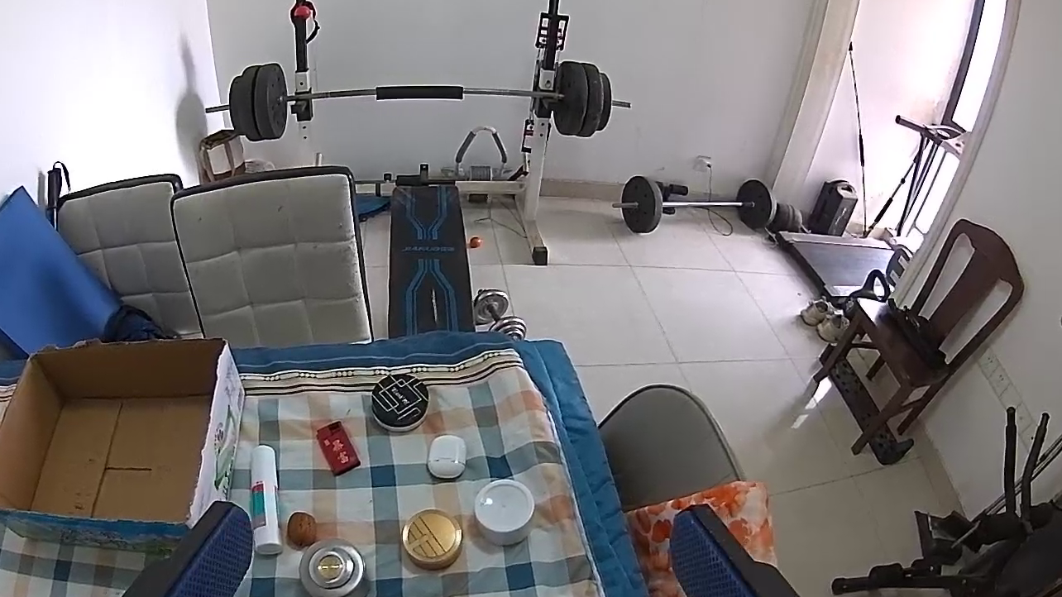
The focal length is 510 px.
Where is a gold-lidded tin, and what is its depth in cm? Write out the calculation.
Position in the image: (432, 540)
Endpoints: (401, 539), (463, 539)
Size in pixels = 463 − 401 = 62 px
True size ≈ 6.7 cm
Distance = focal length × true size ÷ size in pixels = 510 × 6.7 ÷ 62 = 55.1 cm
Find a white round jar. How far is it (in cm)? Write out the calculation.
Position in the image: (504, 511)
Endpoints: (475, 501), (530, 521)
Size in pixels = √((530 − 475)² + (521 − 501)²) = 59 px
True size ≈ 6.6 cm
Distance = focal length × true size ÷ size in pixels = 510 × 6.6 ÷ 59 = 57.1 cm
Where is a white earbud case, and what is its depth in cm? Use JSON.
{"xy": [447, 457], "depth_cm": 60.4}
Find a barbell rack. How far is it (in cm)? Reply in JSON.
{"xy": [421, 93], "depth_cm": 175.0}
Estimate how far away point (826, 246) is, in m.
2.306
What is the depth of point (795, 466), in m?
1.433
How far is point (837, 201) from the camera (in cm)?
229.7
